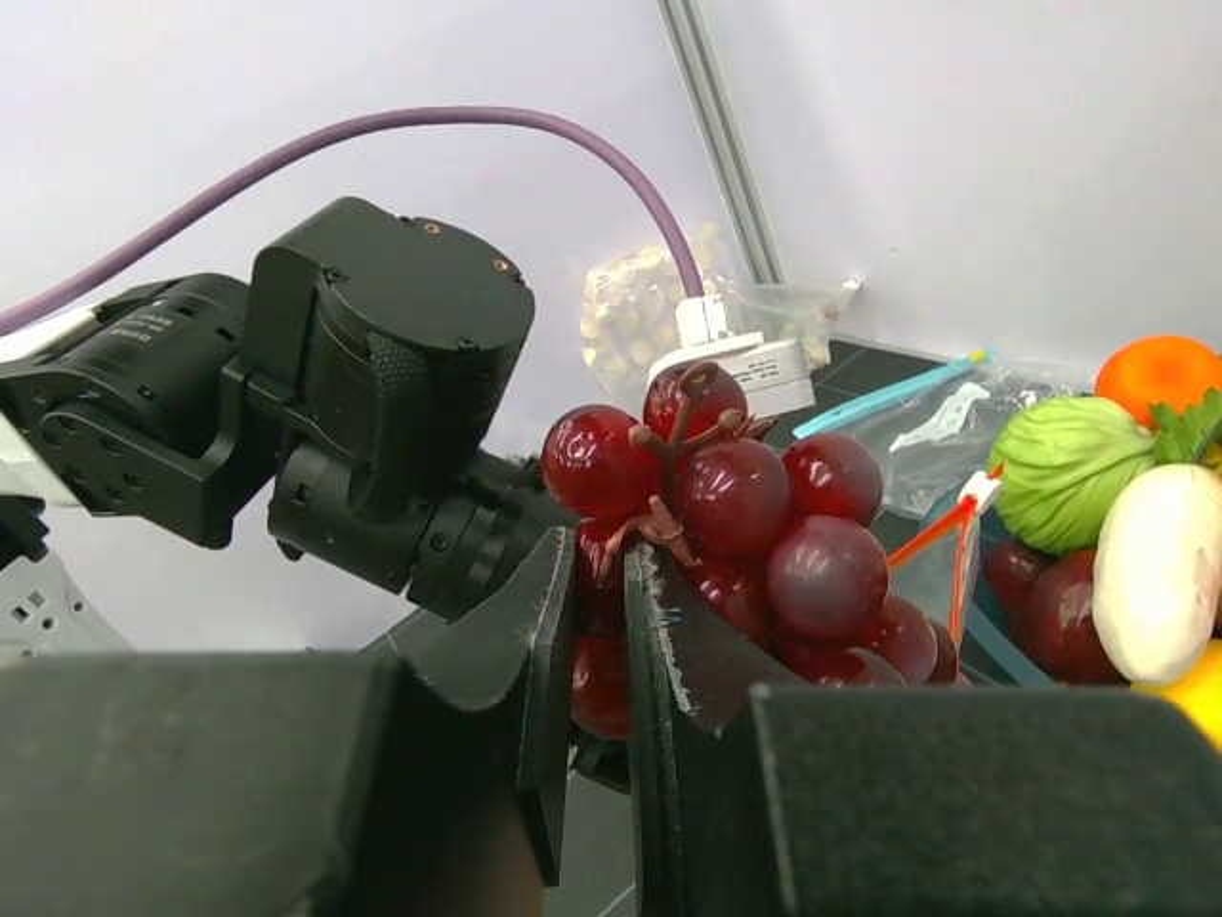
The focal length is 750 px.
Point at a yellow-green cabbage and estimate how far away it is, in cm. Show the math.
Position in the image: (1072, 449)
Edge pixels: (1013, 534), (1112, 401)
Size in the image = √((1112 − 1013)² + (534 − 401)²) = 166 px
True size ≈ 10.0 cm
Distance from the camera = focal length × true size ÷ size in the image = 750 × 10.0 ÷ 166 = 45.2 cm
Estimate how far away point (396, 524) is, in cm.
22.9
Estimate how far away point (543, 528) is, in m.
0.236
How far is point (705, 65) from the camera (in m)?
0.839
